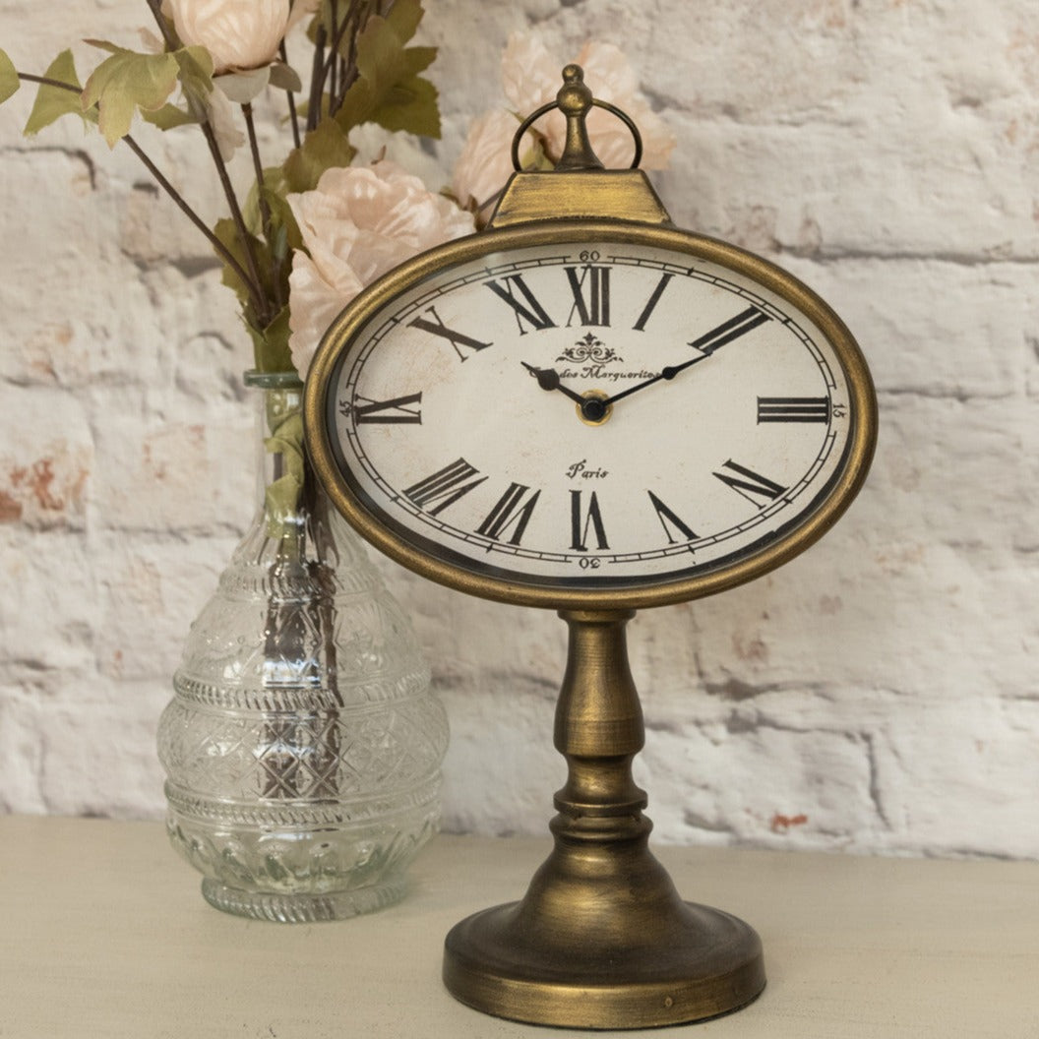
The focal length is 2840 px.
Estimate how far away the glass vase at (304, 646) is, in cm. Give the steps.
Endpoints: (290, 373), (287, 922)
True span ≈ 24.0 cm
Apparent span = sqrt((290 - 287)^2 + (922 - 373)^2) = 549 px
Distance from the camera = focal length * true span / apparent span = 2840 * 24.0 / 549 = 124.2 cm
